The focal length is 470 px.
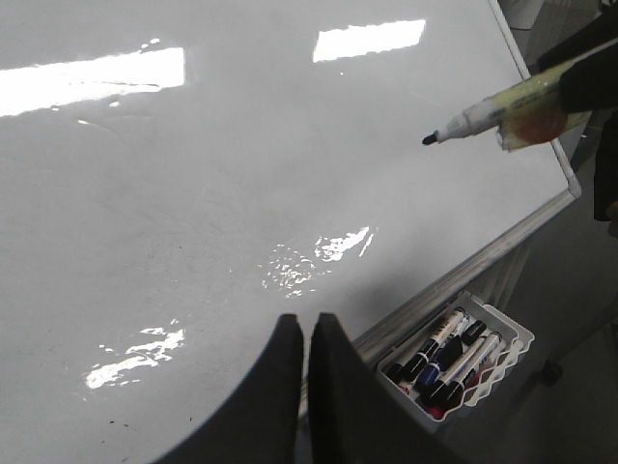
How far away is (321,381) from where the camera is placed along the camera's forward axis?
8.7 cm

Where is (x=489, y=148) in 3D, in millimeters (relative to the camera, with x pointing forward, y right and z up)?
(529, 198, 71)

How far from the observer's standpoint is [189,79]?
1.060ft

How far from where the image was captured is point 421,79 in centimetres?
47.8

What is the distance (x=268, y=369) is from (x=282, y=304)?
0.246 meters

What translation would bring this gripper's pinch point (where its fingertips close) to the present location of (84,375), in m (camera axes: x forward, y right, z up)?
(0.133, -0.116, -0.051)

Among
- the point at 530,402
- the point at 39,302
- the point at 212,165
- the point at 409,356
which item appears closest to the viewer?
the point at 39,302

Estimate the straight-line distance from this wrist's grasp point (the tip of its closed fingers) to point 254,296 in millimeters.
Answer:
205

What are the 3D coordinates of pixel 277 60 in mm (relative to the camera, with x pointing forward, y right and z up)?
(373, -25, 119)

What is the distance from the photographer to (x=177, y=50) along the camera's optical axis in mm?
322

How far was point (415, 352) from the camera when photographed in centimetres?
57.2

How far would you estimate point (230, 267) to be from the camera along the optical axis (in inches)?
12.26

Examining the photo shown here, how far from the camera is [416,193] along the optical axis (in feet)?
1.443

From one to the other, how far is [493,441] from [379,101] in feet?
3.969

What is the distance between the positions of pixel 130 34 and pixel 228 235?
0.141m

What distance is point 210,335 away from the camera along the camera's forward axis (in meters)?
0.293

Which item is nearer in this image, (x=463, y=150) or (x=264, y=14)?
(x=264, y=14)

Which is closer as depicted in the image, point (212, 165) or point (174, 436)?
point (174, 436)

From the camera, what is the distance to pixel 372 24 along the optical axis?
44.9cm

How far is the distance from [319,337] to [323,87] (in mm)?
326

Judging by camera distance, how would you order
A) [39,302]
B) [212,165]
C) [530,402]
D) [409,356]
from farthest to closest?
[530,402] → [409,356] → [212,165] → [39,302]

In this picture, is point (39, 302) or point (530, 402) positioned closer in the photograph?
point (39, 302)

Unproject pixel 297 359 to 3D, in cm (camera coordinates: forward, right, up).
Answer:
(9.0, -0.2, -2.8)

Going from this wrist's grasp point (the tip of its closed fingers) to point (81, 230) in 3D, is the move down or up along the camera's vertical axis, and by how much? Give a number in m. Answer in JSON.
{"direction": "up", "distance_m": 0.023}

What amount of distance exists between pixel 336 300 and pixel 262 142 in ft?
0.424

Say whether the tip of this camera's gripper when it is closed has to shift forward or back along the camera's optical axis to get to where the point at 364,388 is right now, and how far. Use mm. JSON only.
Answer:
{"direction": "back", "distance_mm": 36}
